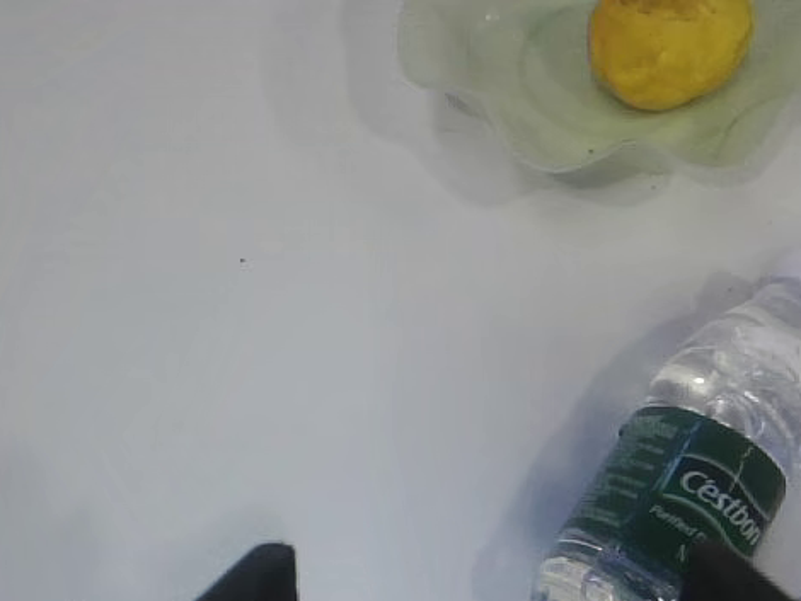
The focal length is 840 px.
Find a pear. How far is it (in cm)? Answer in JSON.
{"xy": [667, 43], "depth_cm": 37.0}
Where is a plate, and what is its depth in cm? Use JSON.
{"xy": [544, 108], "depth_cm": 41.9}
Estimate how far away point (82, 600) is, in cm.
32.3
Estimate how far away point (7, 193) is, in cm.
40.7
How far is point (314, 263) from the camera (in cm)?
38.5
